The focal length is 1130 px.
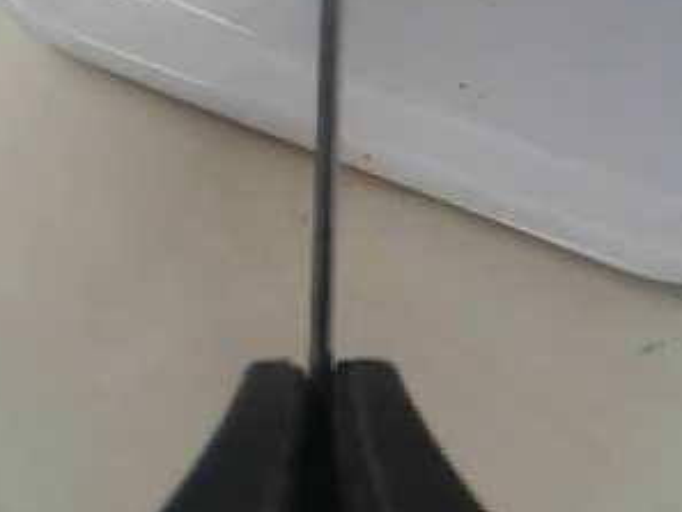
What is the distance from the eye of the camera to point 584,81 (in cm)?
23.0

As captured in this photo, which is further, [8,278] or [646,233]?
[8,278]

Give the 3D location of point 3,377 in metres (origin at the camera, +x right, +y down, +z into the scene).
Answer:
(-0.075, 0.027, 0.254)

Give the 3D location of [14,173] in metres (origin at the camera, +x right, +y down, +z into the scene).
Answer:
(-0.073, -0.019, 0.254)

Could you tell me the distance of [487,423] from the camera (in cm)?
23.5

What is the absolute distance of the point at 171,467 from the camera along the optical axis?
0.810ft

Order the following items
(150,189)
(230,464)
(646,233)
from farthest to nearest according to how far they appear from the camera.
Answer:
1. (150,189)
2. (646,233)
3. (230,464)

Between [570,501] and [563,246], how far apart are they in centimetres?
5.1

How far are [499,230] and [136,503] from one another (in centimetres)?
9.7

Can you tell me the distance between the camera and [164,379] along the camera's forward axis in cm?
24.7

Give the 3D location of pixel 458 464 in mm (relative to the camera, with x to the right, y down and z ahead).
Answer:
(24, 42, 236)

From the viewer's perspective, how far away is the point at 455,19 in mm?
235

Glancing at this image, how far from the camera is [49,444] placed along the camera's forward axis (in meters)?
0.25

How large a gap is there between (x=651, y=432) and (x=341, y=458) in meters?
0.15

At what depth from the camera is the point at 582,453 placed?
0.761 ft

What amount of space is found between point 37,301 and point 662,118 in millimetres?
139

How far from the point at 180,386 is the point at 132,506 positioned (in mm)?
27

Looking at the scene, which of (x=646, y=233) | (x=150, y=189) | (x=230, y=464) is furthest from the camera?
(x=150, y=189)

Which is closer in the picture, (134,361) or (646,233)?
(646,233)

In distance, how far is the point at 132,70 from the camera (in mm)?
243

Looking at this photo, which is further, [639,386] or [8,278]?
[8,278]

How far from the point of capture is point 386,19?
23.7 centimetres

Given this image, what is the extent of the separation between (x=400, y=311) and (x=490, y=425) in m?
0.03
